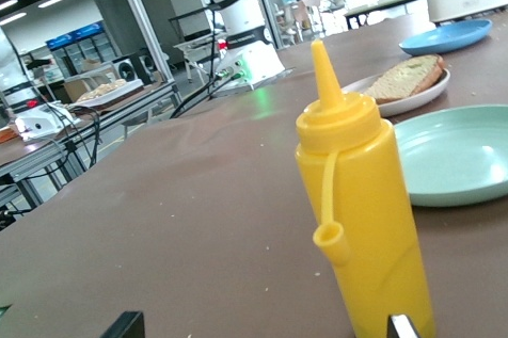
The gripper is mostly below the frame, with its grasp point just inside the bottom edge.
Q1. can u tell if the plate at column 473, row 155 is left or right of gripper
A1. Right

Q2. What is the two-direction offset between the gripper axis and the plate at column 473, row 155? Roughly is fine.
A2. Right: 19 cm, up: 5 cm

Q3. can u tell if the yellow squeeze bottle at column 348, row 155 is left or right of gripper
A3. Right

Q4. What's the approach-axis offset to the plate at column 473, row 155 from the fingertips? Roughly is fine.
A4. Approx. 26 cm

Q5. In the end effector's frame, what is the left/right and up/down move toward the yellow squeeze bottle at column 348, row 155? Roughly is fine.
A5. Right: 3 cm, up: 7 cm

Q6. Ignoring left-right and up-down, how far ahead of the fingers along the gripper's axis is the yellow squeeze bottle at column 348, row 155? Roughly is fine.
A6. Approx. 2 cm

